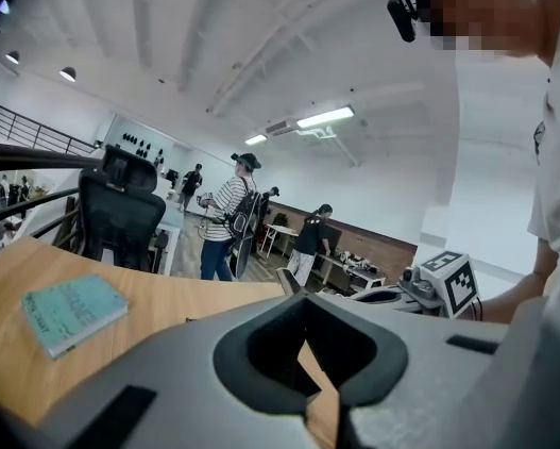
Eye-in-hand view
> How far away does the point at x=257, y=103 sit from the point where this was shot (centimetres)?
approx. 333.3 cm
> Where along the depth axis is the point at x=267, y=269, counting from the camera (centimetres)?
approx. 307.1 cm
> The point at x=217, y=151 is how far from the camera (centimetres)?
approx. 509.0 cm
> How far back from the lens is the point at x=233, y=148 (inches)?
approx. 207.9 in
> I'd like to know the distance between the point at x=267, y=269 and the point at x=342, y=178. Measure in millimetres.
approx. 2652 mm
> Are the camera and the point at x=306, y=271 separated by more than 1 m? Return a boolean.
true
